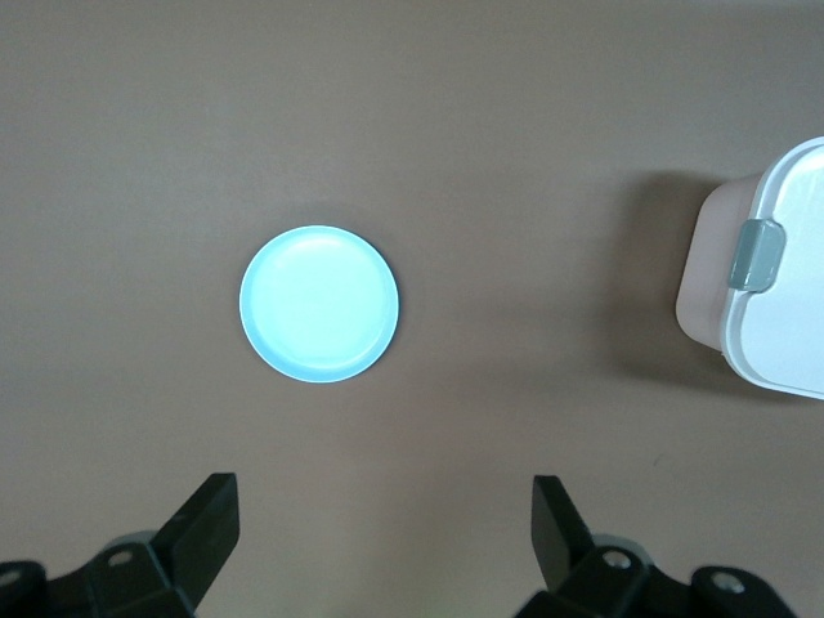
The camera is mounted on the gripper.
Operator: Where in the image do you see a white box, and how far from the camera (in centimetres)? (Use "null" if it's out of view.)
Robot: (788, 303), 46.0 cm
